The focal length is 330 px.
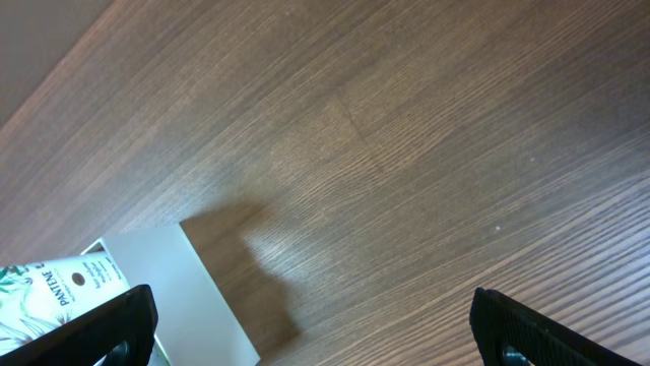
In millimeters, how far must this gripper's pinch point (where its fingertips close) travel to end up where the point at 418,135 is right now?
254

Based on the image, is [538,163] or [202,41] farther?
[202,41]

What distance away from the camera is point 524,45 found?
0.293 metres

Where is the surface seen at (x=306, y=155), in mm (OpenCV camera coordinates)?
(-17, -28, 348)

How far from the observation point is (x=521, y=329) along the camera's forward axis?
74 mm

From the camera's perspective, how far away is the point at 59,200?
1.454 ft

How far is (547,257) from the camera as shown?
0.947 feet

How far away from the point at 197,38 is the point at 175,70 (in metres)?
0.047

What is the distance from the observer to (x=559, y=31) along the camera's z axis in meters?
0.285

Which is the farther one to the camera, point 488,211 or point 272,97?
point 272,97

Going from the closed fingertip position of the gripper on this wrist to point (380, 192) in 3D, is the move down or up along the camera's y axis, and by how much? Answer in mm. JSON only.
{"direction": "up", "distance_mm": 24}

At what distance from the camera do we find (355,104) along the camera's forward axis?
334 mm

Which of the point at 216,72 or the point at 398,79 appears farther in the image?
the point at 216,72

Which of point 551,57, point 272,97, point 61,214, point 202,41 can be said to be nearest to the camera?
point 551,57

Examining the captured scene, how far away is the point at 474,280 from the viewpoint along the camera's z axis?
0.305 metres

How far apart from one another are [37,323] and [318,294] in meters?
0.230

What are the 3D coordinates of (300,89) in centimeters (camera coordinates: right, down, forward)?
(-2.3, -9.7, 35.0)

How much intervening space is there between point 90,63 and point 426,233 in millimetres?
464

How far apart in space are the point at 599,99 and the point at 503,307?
11.53 inches

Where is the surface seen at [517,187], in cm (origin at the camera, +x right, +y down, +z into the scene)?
(17.6, 0.5, 29.5)

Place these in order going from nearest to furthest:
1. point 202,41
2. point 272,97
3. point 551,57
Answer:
point 551,57
point 272,97
point 202,41

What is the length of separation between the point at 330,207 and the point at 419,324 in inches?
5.64

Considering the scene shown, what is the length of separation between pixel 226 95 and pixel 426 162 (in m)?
0.229

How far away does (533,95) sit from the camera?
0.291 metres

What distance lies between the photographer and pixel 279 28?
1.165 feet

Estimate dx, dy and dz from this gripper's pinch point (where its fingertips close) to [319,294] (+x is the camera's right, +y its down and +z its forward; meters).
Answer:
(-0.003, 0.083, 0.251)

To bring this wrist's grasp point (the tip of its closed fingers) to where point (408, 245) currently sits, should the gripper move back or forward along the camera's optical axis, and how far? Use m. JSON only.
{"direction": "forward", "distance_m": 0.226}
